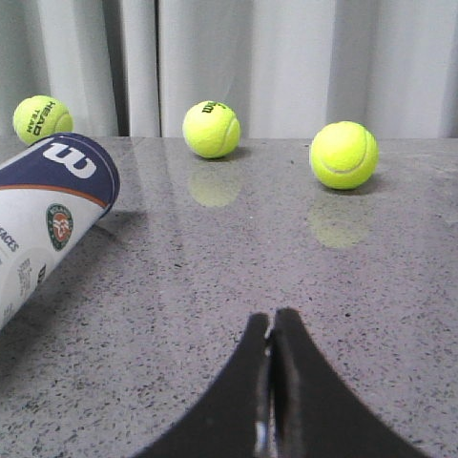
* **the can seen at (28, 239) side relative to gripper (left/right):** left
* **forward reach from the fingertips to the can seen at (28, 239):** 14.8 cm
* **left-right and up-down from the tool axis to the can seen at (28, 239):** left by 14.2 cm, then down by 3.5 cm
